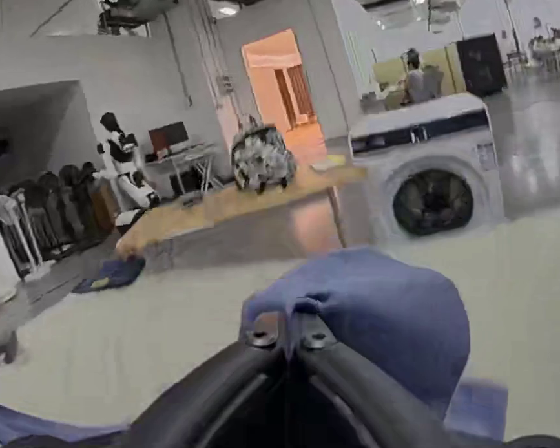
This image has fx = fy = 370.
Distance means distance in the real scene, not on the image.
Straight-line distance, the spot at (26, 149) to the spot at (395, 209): 21.7 ft.
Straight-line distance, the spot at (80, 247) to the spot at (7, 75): 8.4 ft.
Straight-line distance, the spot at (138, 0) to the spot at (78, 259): 13.3 ft.
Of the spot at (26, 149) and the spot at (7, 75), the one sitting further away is the spot at (26, 149).
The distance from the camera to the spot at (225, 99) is 21.4 ft.
